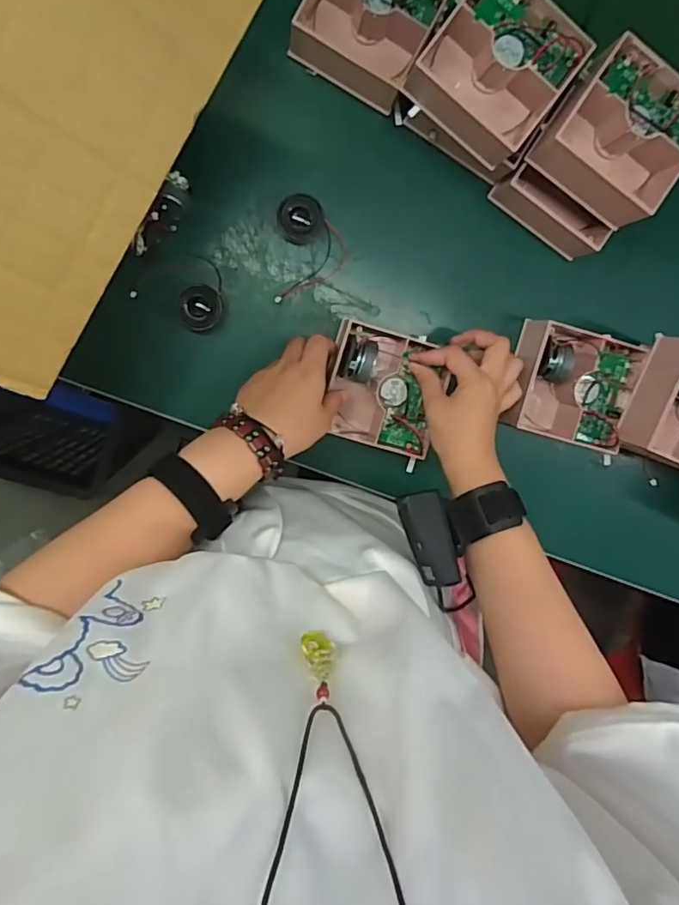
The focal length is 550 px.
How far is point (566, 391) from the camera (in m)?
0.492
